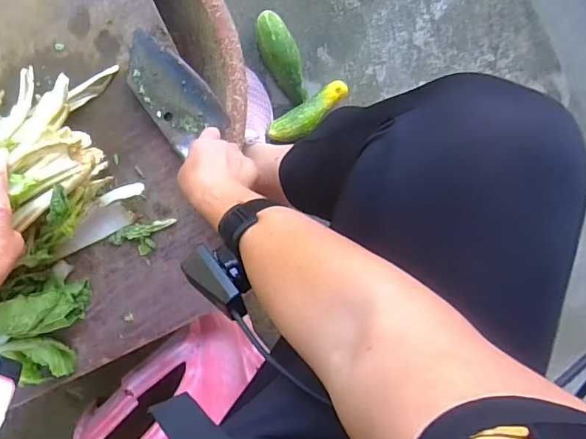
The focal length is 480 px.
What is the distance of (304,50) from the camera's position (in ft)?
2.669

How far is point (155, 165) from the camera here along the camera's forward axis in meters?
0.608

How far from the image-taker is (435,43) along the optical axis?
0.866m

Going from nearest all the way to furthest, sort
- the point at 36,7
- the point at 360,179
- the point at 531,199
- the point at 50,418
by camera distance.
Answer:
the point at 531,199, the point at 360,179, the point at 36,7, the point at 50,418

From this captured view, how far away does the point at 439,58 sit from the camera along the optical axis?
2.846 ft

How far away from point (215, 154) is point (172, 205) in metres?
0.134

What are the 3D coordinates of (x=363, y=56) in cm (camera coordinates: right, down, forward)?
(11.7, -28.6, 83.8)

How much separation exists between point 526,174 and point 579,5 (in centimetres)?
72.0

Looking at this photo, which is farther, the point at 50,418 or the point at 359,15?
the point at 359,15

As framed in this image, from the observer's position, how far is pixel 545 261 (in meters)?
0.372

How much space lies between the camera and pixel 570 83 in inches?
35.89

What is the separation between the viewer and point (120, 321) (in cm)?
60.9

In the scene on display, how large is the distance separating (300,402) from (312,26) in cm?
63.8

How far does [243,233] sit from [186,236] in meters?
0.245

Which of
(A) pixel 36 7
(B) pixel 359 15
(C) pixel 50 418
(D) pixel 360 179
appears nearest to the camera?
(D) pixel 360 179

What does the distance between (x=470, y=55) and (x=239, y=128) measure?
473 millimetres

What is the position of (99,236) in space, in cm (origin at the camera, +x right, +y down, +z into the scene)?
(-25.1, 2.3, 58.4)

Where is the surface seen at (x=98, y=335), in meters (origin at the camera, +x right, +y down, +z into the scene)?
(-0.257, 0.152, 0.606)

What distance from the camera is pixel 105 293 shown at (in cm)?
60.6

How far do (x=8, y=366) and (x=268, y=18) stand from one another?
62.4 cm

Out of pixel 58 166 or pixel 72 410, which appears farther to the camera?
pixel 72 410

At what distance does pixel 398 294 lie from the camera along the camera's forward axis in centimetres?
29.5

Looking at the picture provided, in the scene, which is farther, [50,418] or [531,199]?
[50,418]
